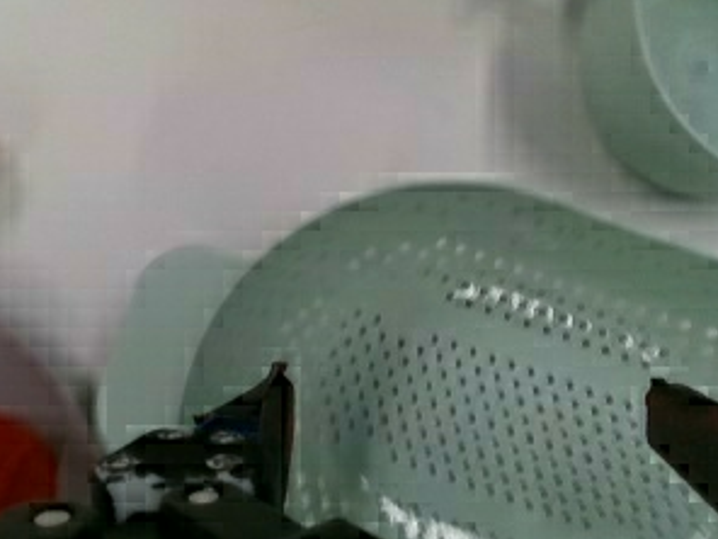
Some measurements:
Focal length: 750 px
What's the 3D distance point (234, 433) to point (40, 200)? 0.219 metres.
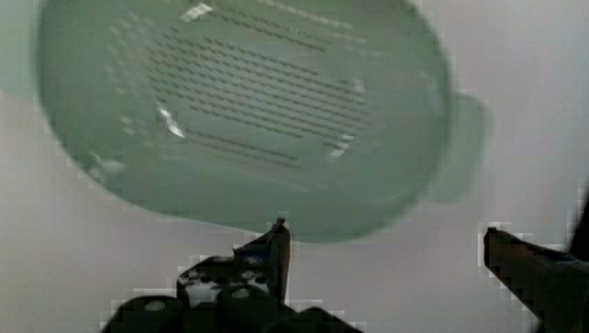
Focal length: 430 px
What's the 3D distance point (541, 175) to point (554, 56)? 0.084 metres.
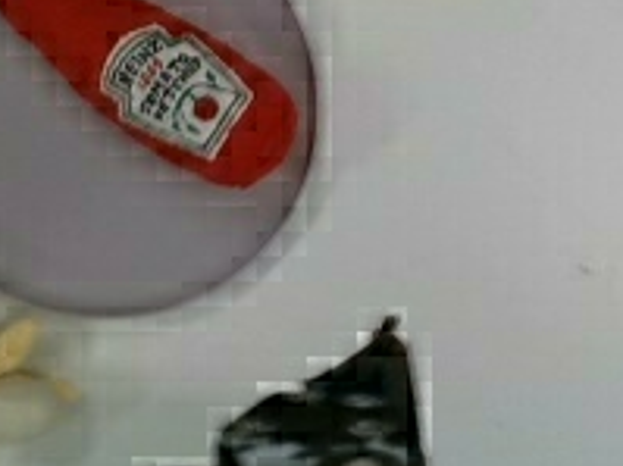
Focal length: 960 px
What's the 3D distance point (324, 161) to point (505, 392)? 0.175 metres.
